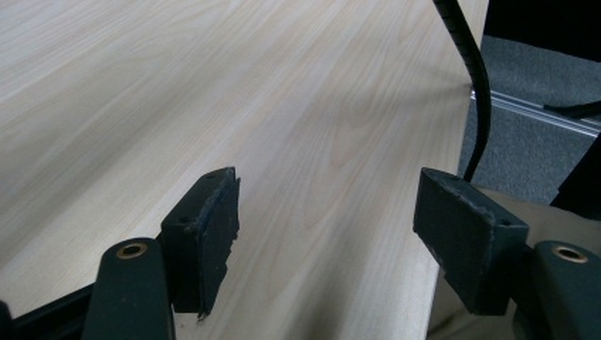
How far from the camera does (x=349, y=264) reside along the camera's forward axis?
0.152 meters

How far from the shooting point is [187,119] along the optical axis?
20.5 cm

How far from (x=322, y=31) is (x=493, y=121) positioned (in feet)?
3.572

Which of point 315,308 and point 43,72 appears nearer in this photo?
point 315,308

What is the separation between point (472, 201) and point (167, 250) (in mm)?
75

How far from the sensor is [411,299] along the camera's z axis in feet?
0.472

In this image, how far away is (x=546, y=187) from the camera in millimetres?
958

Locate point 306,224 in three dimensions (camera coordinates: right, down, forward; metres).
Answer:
(0.003, 0.029, 0.164)

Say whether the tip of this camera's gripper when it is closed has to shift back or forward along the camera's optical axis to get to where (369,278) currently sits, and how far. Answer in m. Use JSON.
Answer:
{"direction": "forward", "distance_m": 0.035}

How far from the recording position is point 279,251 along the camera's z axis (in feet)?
0.508

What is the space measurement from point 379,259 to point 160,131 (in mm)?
154

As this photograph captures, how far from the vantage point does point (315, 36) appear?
269mm

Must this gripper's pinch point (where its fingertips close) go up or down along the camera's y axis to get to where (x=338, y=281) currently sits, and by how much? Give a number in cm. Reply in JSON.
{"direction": "down", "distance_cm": 4.6}

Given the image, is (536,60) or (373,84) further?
(536,60)

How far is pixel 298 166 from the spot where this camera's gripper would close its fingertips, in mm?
74

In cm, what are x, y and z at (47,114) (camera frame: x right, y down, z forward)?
(-16.8, -3.7, 20.2)

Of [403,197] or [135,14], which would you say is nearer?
[403,197]

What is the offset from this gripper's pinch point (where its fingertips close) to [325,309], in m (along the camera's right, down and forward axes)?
(0.002, 0.056, 0.026)

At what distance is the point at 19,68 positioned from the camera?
227 millimetres

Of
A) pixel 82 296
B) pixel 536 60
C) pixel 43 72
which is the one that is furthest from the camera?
pixel 536 60

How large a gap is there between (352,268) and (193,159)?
111 millimetres

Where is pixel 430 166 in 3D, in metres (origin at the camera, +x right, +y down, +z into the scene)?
(0.080, -0.002, 0.190)

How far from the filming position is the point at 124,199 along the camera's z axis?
16.8 centimetres

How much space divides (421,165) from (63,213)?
204mm

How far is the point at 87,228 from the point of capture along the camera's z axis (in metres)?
0.157

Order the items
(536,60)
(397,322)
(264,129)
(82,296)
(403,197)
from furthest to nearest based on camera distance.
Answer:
(536,60) → (264,129) → (403,197) → (397,322) → (82,296)

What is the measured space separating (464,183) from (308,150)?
114mm
